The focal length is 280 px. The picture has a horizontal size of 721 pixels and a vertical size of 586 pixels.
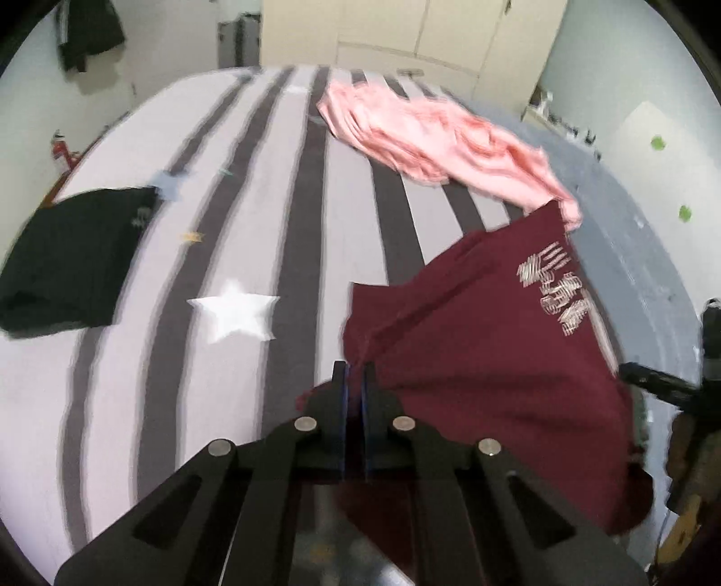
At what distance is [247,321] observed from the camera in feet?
0.724

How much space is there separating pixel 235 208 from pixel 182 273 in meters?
0.101

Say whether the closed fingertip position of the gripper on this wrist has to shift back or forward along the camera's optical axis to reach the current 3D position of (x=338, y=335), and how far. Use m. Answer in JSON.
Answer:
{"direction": "forward", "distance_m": 0.097}

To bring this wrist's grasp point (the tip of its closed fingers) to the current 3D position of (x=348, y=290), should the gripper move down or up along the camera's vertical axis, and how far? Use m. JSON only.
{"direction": "up", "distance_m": 0.038}

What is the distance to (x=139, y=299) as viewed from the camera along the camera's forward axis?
0.706ft

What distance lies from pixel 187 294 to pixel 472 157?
0.446 m

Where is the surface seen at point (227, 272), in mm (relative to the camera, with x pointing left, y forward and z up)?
(119, 244, 20)

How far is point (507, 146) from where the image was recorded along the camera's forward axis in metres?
0.417

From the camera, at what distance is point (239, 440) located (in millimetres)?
169

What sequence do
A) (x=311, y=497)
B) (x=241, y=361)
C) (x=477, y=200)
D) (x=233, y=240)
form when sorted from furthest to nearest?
(x=477, y=200)
(x=233, y=240)
(x=241, y=361)
(x=311, y=497)

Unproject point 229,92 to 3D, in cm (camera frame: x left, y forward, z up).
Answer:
(31.2, 50.6, 50.5)

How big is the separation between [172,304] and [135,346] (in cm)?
5.5

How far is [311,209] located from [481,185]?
10.62 inches

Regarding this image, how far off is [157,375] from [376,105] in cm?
54.6

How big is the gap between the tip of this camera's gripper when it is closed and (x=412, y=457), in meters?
0.068

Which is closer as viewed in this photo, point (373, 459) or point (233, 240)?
point (373, 459)

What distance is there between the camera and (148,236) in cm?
25.5

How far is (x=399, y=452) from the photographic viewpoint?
70mm

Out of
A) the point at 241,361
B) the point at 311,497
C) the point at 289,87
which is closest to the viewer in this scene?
the point at 311,497

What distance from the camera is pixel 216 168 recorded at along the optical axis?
331 millimetres

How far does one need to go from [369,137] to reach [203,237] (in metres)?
0.287

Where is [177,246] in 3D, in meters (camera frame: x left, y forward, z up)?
(0.191, 0.254, 0.052)

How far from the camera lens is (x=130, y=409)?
0.162 meters

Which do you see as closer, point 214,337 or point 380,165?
point 214,337

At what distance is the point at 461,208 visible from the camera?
35.1 cm

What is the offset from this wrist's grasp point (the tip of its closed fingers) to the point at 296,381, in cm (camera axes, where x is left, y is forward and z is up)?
(4.3, 7.1, -3.2)
